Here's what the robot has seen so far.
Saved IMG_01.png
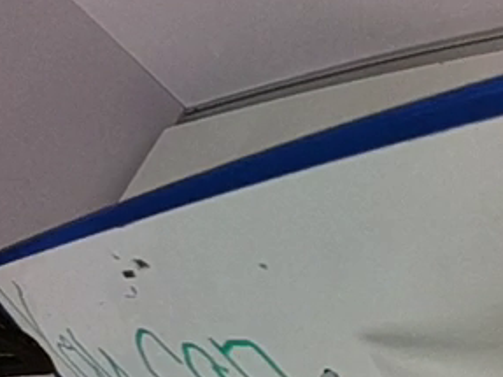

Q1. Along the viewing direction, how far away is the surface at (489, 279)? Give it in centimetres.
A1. Estimated at 11.4 centimetres.

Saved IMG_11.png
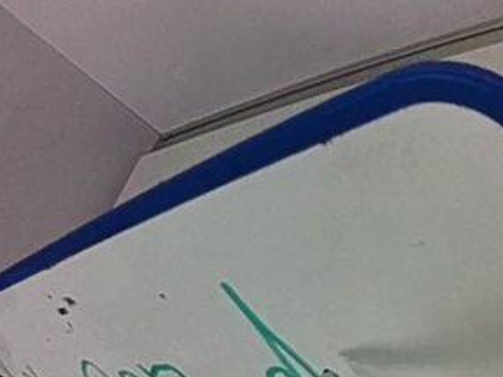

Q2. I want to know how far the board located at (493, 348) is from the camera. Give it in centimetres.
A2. I'd say 11.6 centimetres.

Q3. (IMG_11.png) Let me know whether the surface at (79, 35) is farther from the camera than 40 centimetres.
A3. yes

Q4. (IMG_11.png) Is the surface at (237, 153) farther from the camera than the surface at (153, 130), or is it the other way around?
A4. The surface at (153, 130).

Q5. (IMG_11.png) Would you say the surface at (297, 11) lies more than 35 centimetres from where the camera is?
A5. yes

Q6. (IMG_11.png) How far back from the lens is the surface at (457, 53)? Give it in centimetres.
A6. I'd say 49.9 centimetres.

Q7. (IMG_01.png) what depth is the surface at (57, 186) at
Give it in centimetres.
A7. 78.7 centimetres from the camera.

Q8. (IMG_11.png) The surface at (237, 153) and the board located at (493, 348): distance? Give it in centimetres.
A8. My estimate is 6.7 centimetres.

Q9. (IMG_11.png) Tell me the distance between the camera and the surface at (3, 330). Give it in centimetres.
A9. I'd estimate 24.6 centimetres.

